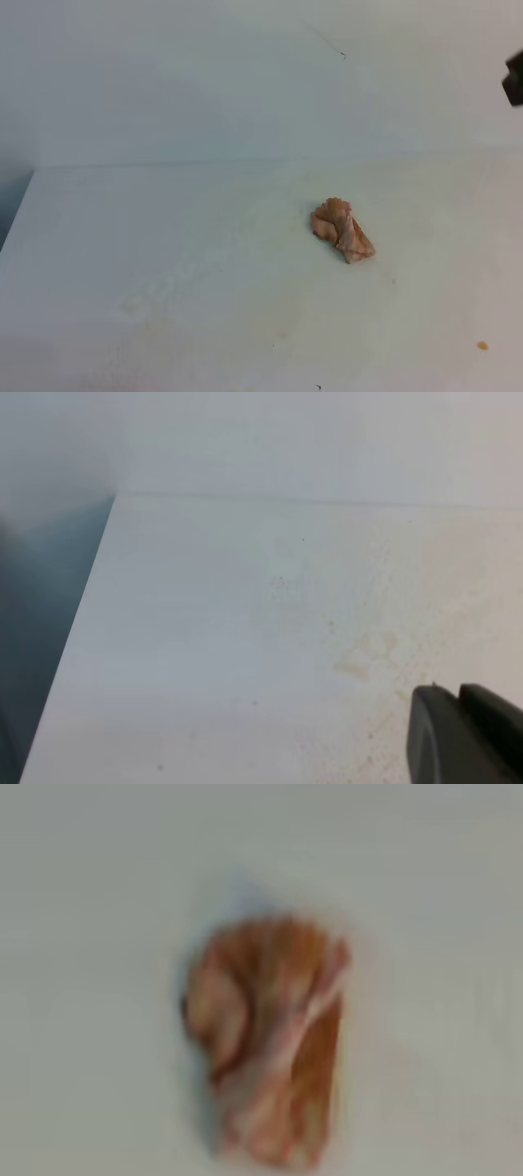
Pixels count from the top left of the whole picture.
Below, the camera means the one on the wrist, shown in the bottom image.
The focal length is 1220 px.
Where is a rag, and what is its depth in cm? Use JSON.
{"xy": [268, 1066], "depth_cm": 47.5}
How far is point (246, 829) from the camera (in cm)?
52.4
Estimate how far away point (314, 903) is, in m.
0.52
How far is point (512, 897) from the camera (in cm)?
51.9
